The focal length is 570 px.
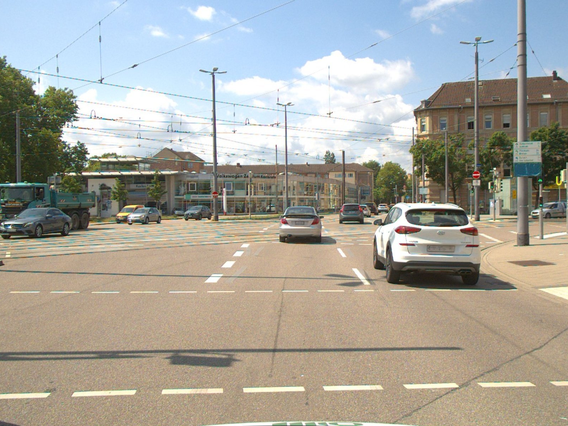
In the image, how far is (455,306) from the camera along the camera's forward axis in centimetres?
904

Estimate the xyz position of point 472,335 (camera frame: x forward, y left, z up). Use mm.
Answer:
(7065, -2322, -1441)

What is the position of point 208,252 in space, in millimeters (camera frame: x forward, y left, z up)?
(18429, 2434, -1208)

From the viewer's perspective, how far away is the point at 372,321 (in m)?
7.79

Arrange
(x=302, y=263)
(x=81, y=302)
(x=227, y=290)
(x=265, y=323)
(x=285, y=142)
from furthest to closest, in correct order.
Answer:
(x=285, y=142), (x=302, y=263), (x=227, y=290), (x=81, y=302), (x=265, y=323)

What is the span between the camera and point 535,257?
54.5 ft

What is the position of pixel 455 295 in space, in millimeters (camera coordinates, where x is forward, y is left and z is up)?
(10339, -3098, -1426)

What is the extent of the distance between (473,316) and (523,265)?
24.8 ft

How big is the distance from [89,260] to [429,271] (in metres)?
9.46

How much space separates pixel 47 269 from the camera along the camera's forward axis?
1371 centimetres

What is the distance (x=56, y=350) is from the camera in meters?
6.13

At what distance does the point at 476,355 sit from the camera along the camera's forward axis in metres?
6.04

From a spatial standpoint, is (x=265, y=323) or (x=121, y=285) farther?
(x=121, y=285)

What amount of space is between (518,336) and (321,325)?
243 cm

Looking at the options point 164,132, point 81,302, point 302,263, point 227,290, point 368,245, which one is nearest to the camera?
point 81,302

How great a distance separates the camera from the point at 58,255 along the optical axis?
17.5 m

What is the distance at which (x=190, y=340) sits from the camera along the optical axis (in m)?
6.60

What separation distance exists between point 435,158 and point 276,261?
6521 cm

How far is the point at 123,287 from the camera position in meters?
11.0

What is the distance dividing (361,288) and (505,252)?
913 cm

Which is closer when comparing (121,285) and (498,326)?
(498,326)

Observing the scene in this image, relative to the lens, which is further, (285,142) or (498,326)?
(285,142)

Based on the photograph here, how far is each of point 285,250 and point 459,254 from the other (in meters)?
9.08
